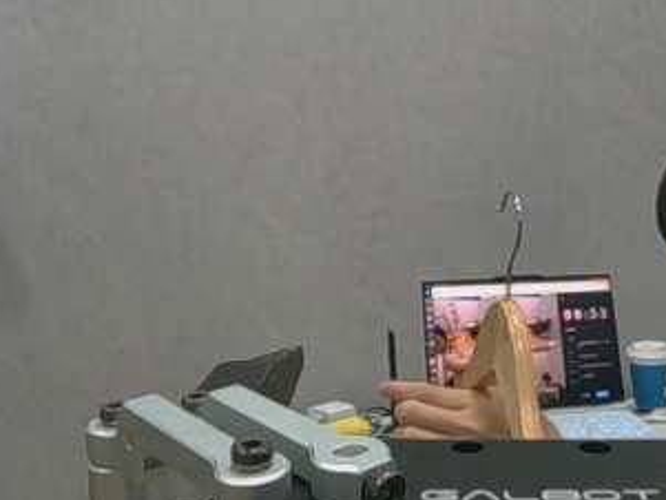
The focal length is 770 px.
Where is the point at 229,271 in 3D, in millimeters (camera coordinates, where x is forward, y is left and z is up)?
(1428, 172, -30)

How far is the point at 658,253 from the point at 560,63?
40.4cm

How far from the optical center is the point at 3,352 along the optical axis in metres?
1.45

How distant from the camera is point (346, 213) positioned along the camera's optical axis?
1412 millimetres

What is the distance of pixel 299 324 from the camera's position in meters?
1.43

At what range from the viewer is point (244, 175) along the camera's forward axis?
1.41 metres

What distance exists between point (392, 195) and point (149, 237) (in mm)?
428

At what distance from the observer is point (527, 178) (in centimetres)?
138.9

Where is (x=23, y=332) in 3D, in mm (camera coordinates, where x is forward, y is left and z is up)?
(1449, 509, -130)

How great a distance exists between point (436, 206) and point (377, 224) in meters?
0.11

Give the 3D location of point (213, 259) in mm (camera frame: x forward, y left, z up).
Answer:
(1428, 199, -10)

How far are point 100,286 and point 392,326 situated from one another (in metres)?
0.51

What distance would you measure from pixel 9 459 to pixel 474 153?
0.94 meters

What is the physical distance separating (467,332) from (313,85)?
51.7cm

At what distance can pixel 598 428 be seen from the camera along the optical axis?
1.16 meters

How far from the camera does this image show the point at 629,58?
1.37m

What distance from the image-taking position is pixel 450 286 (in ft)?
4.16

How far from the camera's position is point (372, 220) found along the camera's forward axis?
1411 millimetres
